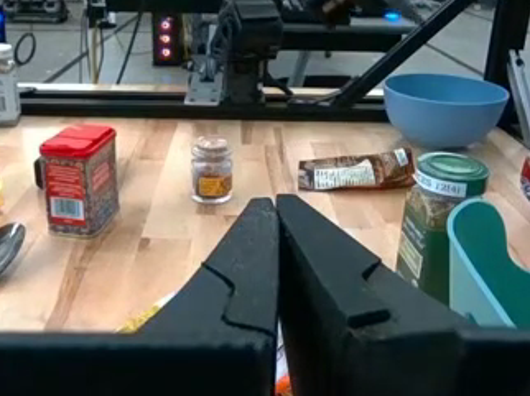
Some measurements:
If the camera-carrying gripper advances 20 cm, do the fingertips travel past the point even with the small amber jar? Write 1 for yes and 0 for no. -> 0
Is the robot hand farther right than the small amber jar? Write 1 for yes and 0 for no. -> 1
